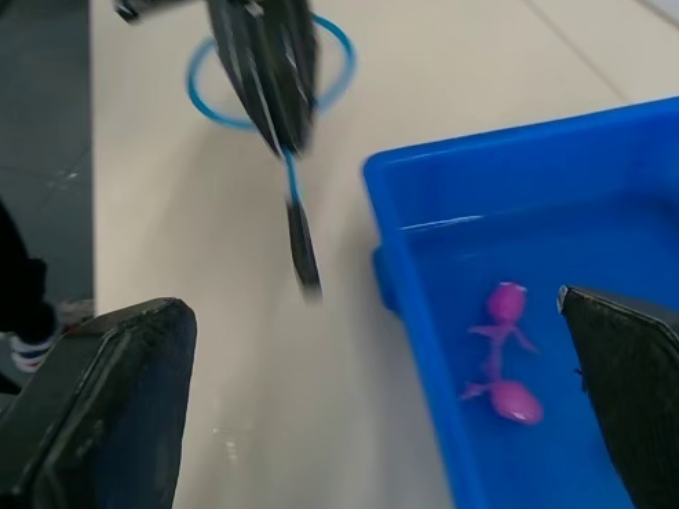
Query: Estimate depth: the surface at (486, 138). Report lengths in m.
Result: Roughly 0.263 m
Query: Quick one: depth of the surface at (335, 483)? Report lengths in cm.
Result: Roughly 24.9 cm
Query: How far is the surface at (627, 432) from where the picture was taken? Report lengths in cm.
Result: Roughly 7.8 cm
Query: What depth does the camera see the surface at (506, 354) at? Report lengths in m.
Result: Roughly 0.255 m
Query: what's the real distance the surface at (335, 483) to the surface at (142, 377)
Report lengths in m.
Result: Roughly 0.203 m
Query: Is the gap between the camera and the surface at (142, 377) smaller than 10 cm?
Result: Yes
